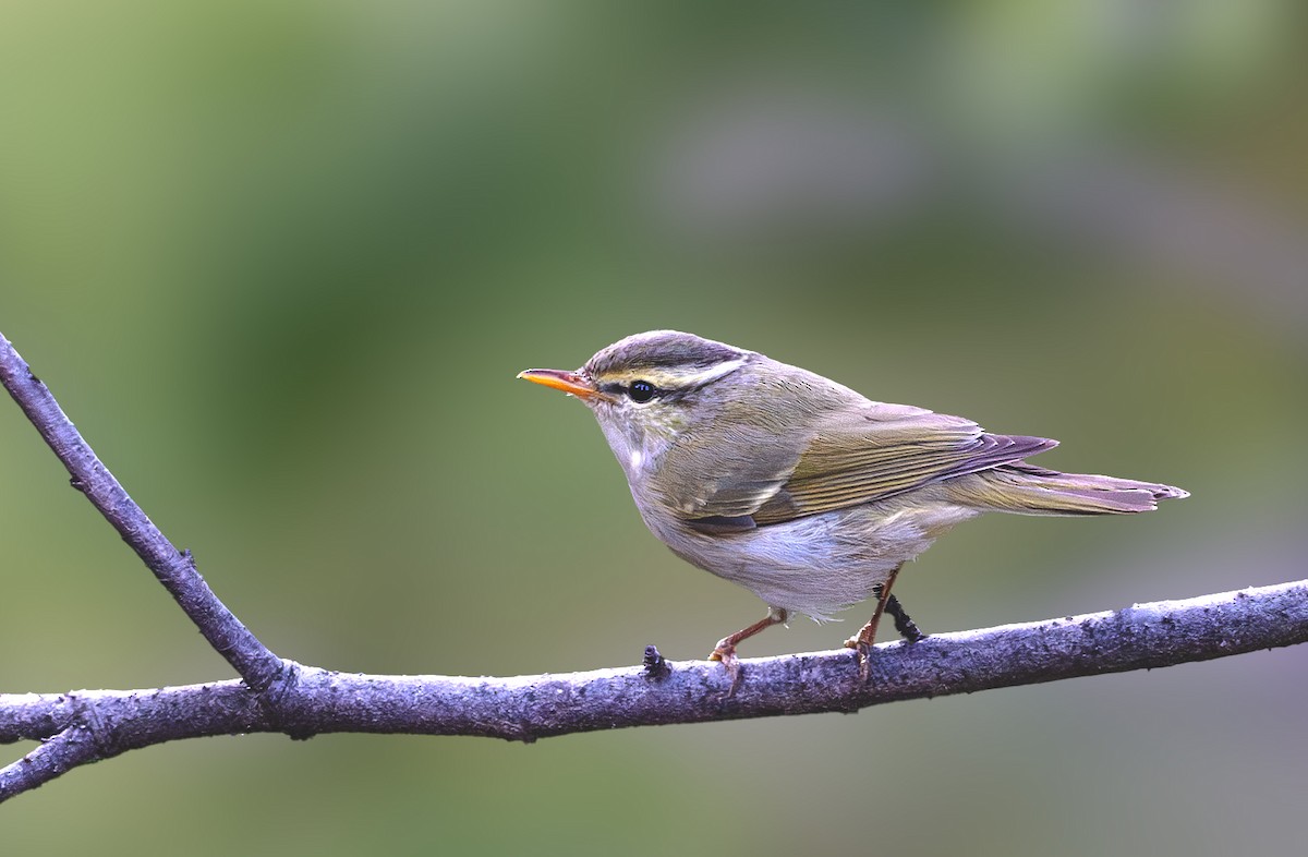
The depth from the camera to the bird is 256 millimetres.
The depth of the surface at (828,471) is 255 millimetres.
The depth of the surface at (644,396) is 264 millimetres.
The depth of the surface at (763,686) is 235 millimetres.
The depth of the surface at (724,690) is 233 millimetres.
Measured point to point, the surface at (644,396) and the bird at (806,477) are 29 millimetres apart.
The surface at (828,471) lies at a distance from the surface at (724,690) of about 41 millimetres.
